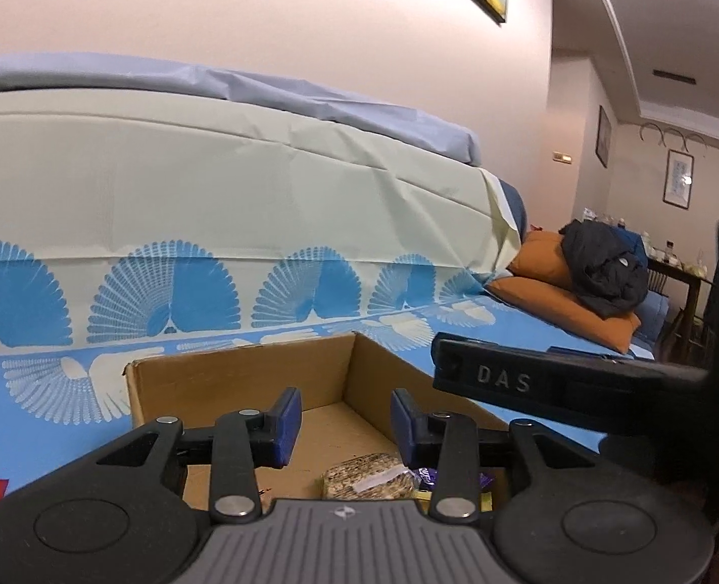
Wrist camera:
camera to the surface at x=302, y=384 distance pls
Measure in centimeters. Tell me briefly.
Its depth is about 43.5 cm.

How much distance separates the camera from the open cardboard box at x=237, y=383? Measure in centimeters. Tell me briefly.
The open cardboard box at x=237, y=383 sits about 37.9 cm away.

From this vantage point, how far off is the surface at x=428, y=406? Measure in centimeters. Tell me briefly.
I'd say 37.6 cm.

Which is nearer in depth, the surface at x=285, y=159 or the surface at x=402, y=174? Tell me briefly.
The nearer one is the surface at x=285, y=159.

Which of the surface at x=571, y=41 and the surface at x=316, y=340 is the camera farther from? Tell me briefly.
The surface at x=571, y=41 is further.

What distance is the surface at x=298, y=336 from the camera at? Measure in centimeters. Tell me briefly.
I'd say 69.8 cm.

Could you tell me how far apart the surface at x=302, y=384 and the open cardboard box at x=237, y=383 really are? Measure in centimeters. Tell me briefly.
Estimated: 8.5 cm.

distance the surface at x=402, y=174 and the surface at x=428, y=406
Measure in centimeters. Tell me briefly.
Straight line: 67.4 cm.

